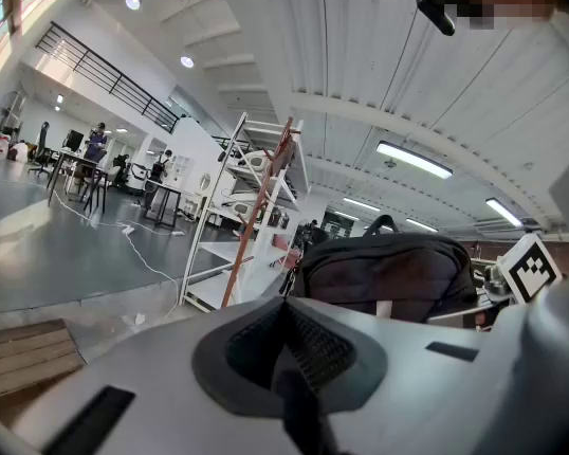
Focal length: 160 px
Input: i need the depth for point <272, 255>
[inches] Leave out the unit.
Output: 95.5
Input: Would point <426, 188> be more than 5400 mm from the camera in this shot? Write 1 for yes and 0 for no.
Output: 0
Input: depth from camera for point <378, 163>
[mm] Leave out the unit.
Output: 2874
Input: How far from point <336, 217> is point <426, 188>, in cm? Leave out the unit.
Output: 300.6
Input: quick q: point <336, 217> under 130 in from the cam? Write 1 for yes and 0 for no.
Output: 0
